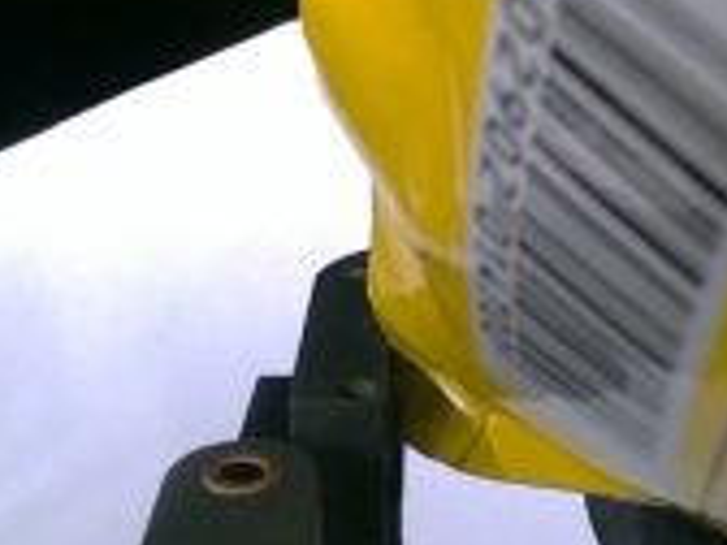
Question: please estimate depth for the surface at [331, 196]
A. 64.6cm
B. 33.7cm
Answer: B

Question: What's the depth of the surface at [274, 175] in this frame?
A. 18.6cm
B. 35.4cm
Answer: B

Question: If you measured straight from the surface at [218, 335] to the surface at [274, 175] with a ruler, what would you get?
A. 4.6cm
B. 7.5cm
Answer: B

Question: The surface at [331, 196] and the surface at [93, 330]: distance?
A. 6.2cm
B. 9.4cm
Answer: B

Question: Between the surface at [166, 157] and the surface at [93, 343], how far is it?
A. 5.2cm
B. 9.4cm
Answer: B

